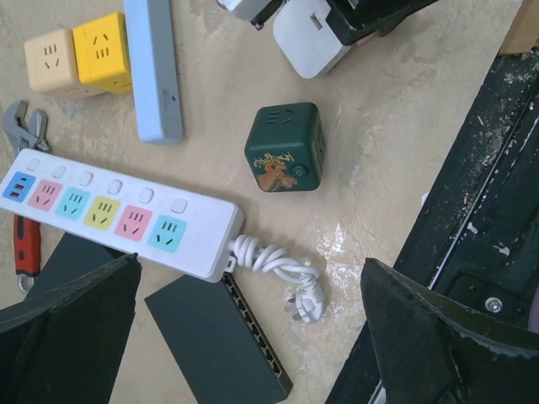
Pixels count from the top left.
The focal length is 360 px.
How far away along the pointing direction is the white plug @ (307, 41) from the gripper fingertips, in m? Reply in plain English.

The forward offset of the white plug @ (307, 41) from the gripper's fingertips along the gripper's axis is 0.229 m.

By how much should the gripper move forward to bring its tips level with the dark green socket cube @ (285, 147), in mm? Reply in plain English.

The gripper's remaining advance to be level with the dark green socket cube @ (285, 147) is 142 mm.

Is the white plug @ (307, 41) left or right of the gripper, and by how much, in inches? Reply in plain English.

Measured sideways from the fingers, the position of the white plug @ (307, 41) is 1.6 in to the right.

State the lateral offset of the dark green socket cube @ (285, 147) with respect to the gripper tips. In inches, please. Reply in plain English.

The left/right displacement of the dark green socket cube @ (285, 147) relative to the tool tip is 0.8 in to the right.

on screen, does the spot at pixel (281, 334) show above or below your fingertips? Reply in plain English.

In the picture, the spot at pixel (281, 334) is below the fingertips.

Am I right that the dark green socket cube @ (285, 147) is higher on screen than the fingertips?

Yes.

